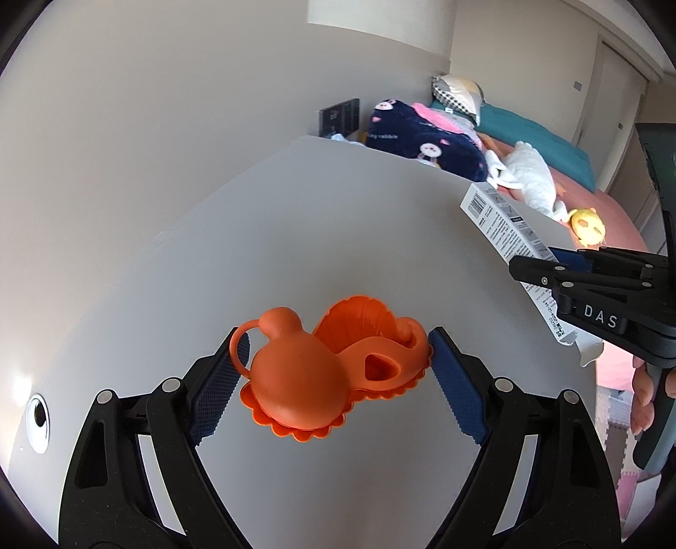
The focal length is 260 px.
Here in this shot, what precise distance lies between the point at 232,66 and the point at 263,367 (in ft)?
1.073

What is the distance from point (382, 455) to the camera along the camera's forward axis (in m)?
0.128

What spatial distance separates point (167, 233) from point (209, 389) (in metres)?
0.244

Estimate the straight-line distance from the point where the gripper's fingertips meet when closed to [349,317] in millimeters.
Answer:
28

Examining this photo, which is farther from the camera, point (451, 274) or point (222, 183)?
point (222, 183)

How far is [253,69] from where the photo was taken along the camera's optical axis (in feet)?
0.830

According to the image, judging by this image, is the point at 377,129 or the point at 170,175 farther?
the point at 377,129

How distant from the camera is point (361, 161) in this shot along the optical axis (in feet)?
1.193

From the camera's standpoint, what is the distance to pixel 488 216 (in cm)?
17.9

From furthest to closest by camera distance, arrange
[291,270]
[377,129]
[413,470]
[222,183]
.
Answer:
[377,129]
[222,183]
[291,270]
[413,470]

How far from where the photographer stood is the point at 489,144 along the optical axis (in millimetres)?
1218

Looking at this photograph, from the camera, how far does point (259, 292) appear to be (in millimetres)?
204

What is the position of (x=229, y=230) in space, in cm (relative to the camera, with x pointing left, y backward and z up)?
(11.5, -25.2, 4.1)

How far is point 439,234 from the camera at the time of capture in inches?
10.32

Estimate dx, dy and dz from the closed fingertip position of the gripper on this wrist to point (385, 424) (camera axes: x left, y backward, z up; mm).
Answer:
(-29, -11, -63)

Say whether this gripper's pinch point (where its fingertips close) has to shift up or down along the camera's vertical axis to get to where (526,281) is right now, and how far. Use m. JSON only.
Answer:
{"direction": "up", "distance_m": 0.026}

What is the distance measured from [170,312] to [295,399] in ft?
0.544

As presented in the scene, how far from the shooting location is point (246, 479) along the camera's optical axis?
11.1 centimetres

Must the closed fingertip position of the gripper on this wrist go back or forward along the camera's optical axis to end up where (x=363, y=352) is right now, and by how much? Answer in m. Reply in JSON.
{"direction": "back", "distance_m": 0.038}

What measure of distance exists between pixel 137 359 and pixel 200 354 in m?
0.061

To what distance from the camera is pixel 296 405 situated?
3.11 inches

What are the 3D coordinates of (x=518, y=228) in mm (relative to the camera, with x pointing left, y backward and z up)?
(-130, -156, 30)

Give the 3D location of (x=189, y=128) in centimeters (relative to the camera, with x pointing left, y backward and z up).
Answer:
(16.6, -22.3, 15.6)

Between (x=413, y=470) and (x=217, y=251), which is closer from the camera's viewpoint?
(x=413, y=470)

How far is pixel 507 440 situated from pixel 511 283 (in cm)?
22.0

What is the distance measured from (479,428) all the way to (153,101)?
32.5 cm

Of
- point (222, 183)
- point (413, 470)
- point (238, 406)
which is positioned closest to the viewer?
point (413, 470)
